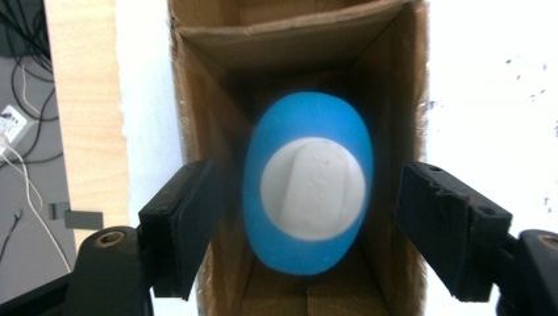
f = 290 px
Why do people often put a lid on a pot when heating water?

A lid traps heat and steam, so the water boils sooner.

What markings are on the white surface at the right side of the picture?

It has small dark specks and splotches scattered over it.

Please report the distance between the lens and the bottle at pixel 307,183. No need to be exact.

~86 millimetres.

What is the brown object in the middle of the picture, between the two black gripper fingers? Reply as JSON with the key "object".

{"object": "open cardboard box"}

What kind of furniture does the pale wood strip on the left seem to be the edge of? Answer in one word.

Table

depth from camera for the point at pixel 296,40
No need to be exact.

~134 millimetres.

